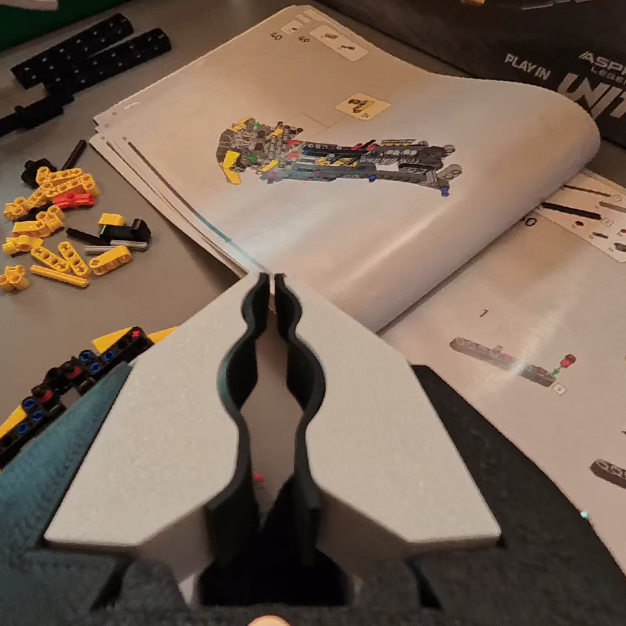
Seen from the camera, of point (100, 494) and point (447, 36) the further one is point (447, 36).
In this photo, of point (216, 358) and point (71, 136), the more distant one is point (71, 136).
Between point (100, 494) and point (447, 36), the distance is 35.2cm.
